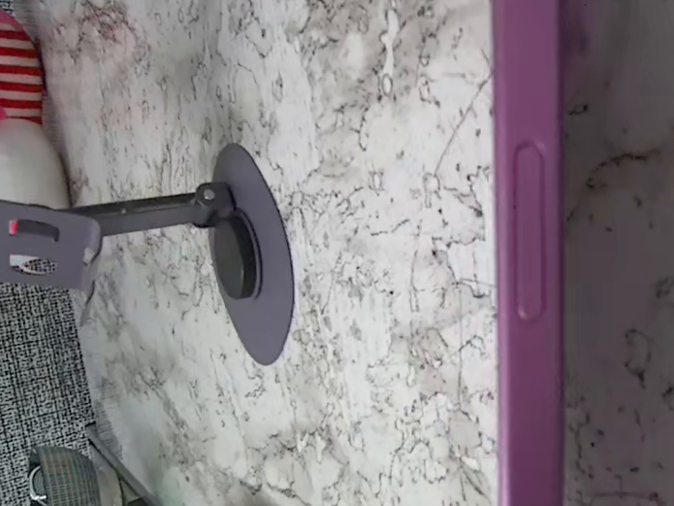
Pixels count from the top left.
Question: Depth of the surface at (505, 178) from the viewer? (Unit: millimeters)
Answer: 71

Question: Please compute the straight-line distance between the surface at (112, 466) and the surface at (261, 273). (Unit: millimeters)
Answer: 479

Question: Tell which is farther away: the surface at (625, 259) or the surface at (539, 230).
Answer: surface at (625, 259)

Question: Determine the distance from the surface at (280, 372) to the surface at (267, 197). (Unit: millimeters)
Answer: 69

Question: Which would the camera see as farther away: the surface at (261, 273) or the surface at (112, 466)?
Answer: surface at (112, 466)

